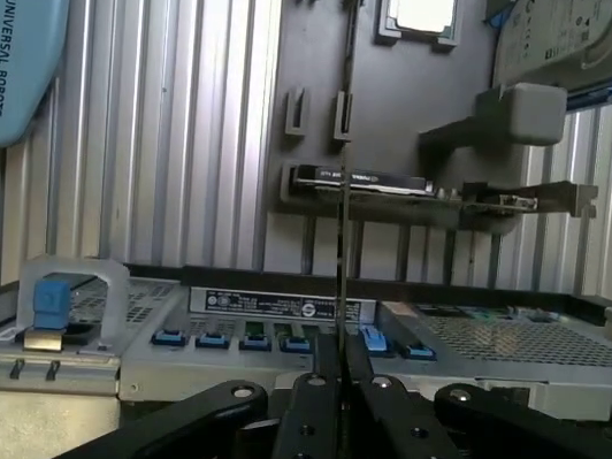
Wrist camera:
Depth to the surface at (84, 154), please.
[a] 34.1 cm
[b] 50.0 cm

a

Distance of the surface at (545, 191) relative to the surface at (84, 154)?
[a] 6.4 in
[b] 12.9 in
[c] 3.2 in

b

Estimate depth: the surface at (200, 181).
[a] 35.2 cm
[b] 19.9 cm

a

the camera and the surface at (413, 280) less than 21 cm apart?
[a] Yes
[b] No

b

